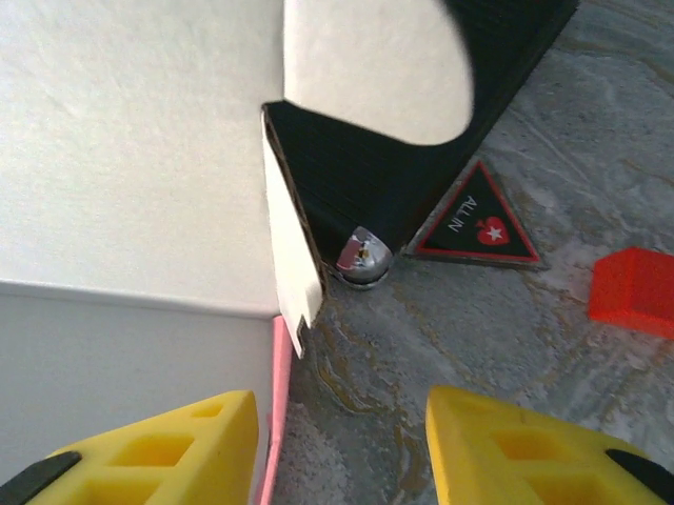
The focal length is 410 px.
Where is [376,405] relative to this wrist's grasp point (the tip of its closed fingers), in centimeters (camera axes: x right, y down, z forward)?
(1.7, 3.6, 9.7)

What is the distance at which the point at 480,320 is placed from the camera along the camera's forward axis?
19.7 cm

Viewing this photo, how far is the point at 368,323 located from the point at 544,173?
0.121 metres

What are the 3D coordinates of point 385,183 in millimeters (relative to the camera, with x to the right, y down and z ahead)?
(17, -25, 147)

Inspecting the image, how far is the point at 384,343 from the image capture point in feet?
0.646

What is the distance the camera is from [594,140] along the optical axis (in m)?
0.216

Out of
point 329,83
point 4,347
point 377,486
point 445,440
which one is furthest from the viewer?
point 4,347

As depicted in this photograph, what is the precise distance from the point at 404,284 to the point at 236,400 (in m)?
0.132

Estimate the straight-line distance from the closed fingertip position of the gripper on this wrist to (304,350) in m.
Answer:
0.107

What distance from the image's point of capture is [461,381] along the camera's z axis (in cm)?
19.1

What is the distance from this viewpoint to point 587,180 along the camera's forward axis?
21.1 centimetres

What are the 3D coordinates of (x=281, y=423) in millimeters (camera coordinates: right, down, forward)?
(-26, 79, 190)

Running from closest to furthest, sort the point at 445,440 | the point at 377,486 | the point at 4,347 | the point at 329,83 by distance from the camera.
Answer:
the point at 329,83
the point at 445,440
the point at 377,486
the point at 4,347

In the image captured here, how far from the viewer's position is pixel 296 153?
0.499ft

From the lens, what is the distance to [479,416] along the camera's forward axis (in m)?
0.075

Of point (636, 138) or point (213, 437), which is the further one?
point (636, 138)

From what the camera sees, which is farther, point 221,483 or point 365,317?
point 365,317

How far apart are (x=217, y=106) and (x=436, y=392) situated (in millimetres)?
69

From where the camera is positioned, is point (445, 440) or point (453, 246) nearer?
point (445, 440)

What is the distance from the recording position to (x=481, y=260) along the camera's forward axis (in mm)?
199

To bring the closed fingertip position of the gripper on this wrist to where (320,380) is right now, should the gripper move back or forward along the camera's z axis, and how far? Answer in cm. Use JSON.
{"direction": "forward", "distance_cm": 10.1}

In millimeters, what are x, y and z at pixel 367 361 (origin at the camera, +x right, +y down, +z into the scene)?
(14, 52, 196)

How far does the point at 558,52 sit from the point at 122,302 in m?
0.271

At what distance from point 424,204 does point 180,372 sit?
140mm

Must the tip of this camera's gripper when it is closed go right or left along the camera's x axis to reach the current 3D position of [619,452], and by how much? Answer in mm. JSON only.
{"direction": "right", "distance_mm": 42}

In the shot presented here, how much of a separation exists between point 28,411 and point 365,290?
17.2 centimetres

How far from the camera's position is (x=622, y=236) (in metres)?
0.203
